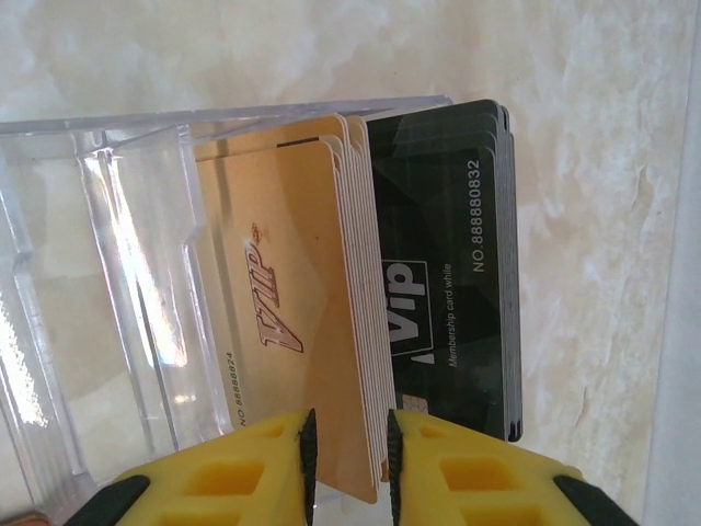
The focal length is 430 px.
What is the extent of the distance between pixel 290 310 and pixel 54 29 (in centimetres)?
10.0

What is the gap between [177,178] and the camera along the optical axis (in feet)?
0.439

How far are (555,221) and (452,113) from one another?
176 millimetres

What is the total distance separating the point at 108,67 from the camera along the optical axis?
12.3 cm

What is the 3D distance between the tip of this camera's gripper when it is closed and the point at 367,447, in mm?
15

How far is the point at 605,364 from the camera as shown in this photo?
0.305m

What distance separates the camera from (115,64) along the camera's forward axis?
4.87 inches

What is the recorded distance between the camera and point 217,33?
5.42 inches

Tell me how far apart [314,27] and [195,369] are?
128 mm

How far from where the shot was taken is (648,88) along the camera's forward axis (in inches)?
11.41

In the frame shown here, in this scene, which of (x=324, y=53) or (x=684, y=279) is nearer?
(x=324, y=53)

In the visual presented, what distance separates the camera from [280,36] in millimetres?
149

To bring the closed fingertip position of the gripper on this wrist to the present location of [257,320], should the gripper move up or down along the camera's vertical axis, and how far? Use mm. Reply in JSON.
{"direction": "up", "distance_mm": 21}

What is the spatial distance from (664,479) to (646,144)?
30.4cm

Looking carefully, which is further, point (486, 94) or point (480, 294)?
point (486, 94)

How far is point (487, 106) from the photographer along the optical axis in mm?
98

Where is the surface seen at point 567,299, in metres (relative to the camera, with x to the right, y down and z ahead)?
(0.136, 0.020, 0.268)

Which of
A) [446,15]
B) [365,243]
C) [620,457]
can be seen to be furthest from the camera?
[620,457]

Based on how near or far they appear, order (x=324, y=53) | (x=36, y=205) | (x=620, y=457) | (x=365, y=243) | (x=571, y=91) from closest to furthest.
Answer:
(x=365, y=243) → (x=36, y=205) → (x=324, y=53) → (x=571, y=91) → (x=620, y=457)

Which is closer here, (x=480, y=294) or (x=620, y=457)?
(x=480, y=294)

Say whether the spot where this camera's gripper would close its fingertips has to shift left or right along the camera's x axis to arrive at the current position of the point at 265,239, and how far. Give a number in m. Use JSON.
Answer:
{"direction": "left", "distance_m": 0.021}

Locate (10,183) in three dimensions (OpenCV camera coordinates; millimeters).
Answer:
(-91, -22, 113)

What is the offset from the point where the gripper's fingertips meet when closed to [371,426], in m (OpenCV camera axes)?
(0.005, 0.003, 0.011)

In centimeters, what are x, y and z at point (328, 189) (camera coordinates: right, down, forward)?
(-0.5, -1.7, 9.2)

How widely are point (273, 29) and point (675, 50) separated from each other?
0.309 metres

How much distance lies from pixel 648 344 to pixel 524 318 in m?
0.171

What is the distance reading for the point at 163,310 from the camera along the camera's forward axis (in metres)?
0.137
